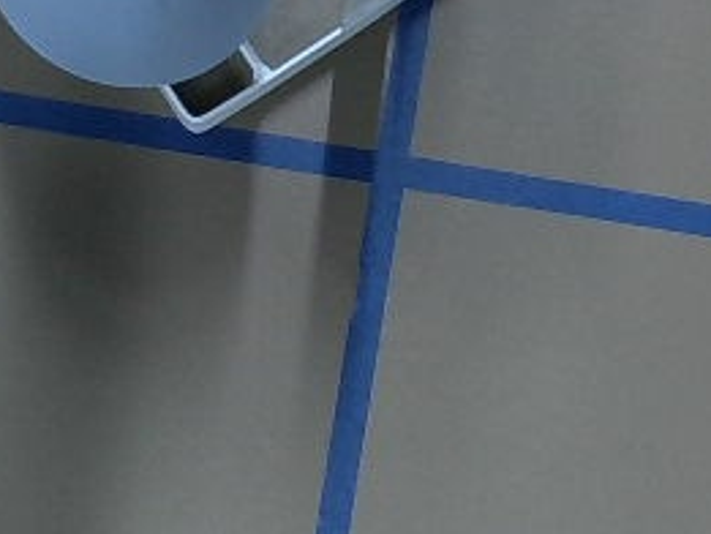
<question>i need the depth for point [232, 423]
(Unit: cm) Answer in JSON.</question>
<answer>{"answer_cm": 37.7}</answer>
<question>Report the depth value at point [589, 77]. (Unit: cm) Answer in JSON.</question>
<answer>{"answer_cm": 40.0}</answer>
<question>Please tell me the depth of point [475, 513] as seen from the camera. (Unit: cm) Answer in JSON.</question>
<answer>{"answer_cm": 38.2}</answer>
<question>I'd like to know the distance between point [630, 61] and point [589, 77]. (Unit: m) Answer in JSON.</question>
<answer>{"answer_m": 0.014}</answer>
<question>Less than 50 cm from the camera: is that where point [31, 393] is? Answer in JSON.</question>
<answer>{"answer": true}</answer>
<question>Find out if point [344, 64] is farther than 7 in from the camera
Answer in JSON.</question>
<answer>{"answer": true}</answer>
